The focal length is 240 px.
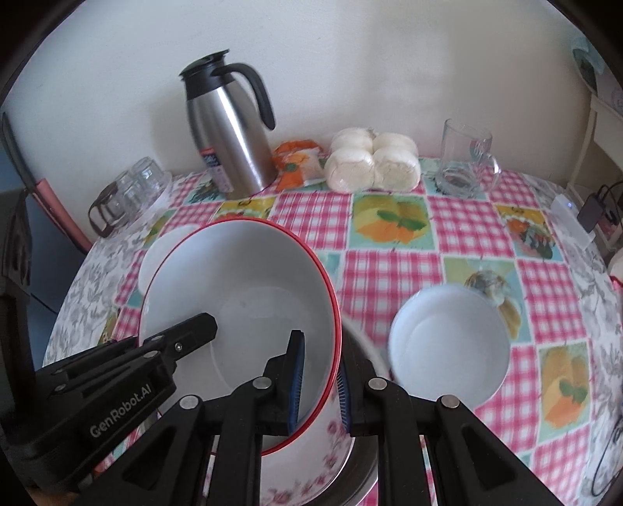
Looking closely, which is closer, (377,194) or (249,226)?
(249,226)

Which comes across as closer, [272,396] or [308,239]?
[272,396]

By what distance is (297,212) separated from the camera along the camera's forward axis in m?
0.36

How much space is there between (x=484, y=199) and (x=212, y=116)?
46.7 centimetres

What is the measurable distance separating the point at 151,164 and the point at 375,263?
59.2 centimetres

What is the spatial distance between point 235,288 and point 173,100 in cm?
57.4

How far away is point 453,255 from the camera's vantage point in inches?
10.60

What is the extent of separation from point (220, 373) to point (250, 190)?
35.1 cm

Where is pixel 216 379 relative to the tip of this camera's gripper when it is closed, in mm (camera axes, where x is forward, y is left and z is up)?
(5, 65, -31)

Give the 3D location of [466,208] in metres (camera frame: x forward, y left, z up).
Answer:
(0.313, -0.238, 0.105)

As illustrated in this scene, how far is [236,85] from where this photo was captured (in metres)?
0.28

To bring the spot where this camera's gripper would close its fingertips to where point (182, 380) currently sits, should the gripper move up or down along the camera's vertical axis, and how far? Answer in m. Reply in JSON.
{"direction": "down", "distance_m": 0.025}

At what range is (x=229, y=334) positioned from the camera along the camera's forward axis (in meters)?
0.15

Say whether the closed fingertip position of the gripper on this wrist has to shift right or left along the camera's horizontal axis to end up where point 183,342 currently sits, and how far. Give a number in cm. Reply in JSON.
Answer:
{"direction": "left", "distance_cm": 7.7}

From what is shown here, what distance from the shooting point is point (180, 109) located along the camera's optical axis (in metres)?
0.41

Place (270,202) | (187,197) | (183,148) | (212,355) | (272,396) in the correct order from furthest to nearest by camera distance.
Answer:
(183,148)
(187,197)
(270,202)
(212,355)
(272,396)

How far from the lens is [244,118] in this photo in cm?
31.7

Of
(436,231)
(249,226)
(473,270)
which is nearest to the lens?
(249,226)

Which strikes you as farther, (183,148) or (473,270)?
(183,148)

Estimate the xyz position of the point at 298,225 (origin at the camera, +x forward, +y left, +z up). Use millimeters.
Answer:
(343, 26, 71)

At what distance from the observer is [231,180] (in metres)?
0.38

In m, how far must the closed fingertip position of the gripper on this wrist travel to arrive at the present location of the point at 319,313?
0.01

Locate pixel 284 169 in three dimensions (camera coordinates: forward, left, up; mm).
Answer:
(383, 55, 182)

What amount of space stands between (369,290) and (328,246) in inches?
3.35

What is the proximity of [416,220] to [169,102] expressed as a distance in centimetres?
61.5

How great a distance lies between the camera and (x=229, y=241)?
0.13m

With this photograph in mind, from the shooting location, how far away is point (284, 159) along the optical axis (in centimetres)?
39.0
